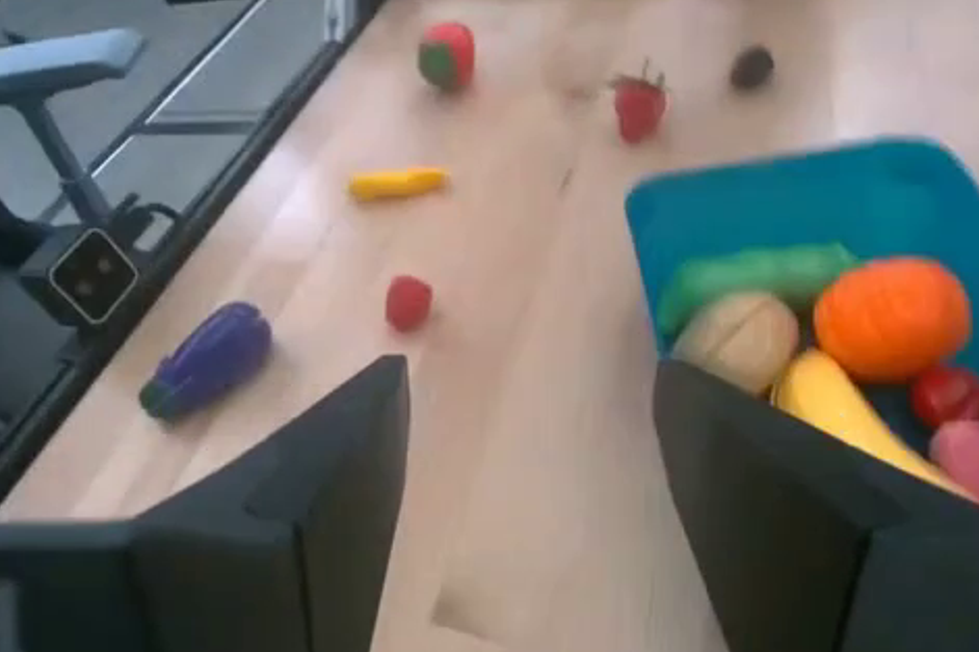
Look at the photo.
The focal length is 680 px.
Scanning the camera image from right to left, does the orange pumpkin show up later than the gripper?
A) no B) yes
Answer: A
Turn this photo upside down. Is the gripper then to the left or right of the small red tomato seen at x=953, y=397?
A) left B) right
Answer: B
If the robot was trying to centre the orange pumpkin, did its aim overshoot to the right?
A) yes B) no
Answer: B
